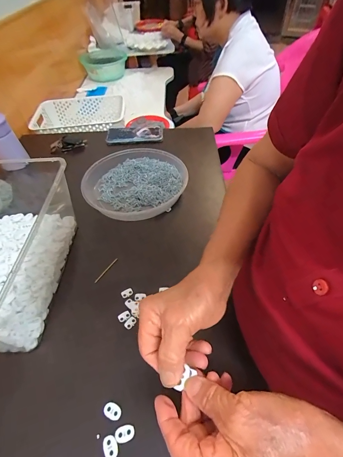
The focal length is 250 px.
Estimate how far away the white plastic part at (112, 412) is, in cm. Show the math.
Edges: (112, 402), (112, 421)
True size across the view: about 2.4 cm
Size in pixels = 421 - 402 = 19 px
Distance from the camera = focal length * true size / size in pixels = 250 * 2.4 / 19 = 31.6 cm
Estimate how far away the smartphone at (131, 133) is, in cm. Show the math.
Edges: (106, 137), (163, 133)
True size across the view: about 16.7 cm
Size in pixels = sqrt((163 - 106)^2 + (137 - 133)^2) = 57 px
Distance from the camera = focal length * true size / size in pixels = 250 * 16.7 / 57 = 73.2 cm
